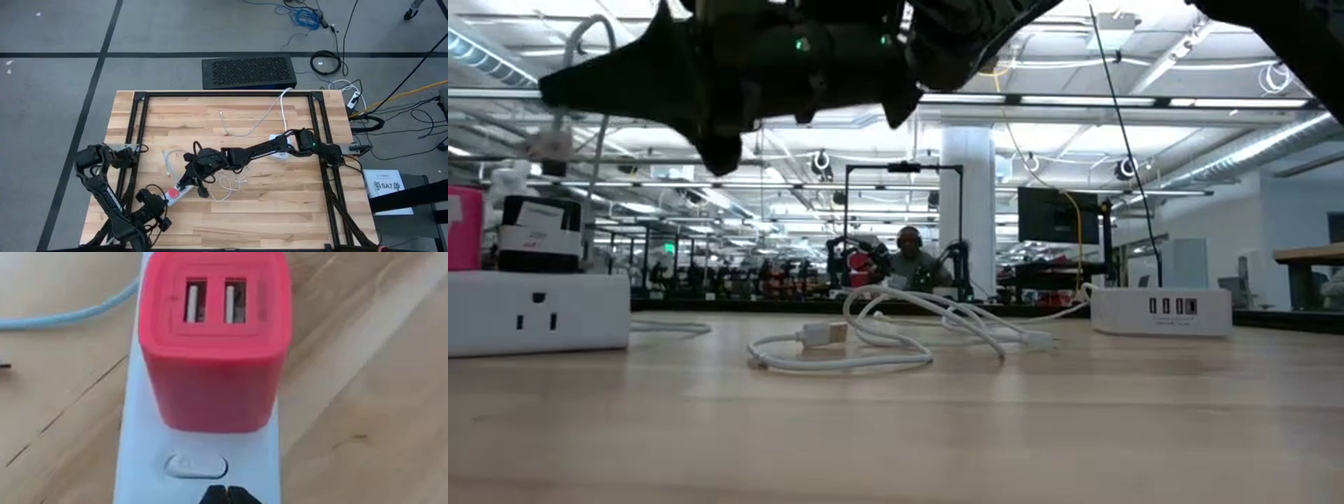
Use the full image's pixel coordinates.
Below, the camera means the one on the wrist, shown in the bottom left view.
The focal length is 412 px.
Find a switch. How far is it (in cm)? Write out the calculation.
Pixel: (199, 465)
Edges: (165, 463), (227, 467)
Size in the image = √((227 - 165)² + (467 - 463)²) = 62 px
True size ≈ 1.7 cm
Depth = focal length × true size / size in the image = 412 × 1.7 / 62 = 11.3 cm
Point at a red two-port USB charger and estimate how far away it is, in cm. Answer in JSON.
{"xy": [215, 331], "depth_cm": 8.6}
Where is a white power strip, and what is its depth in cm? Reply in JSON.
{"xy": [163, 483], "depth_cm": 11.5}
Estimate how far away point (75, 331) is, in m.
0.184
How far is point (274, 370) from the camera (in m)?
0.090
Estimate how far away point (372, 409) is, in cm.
15.9
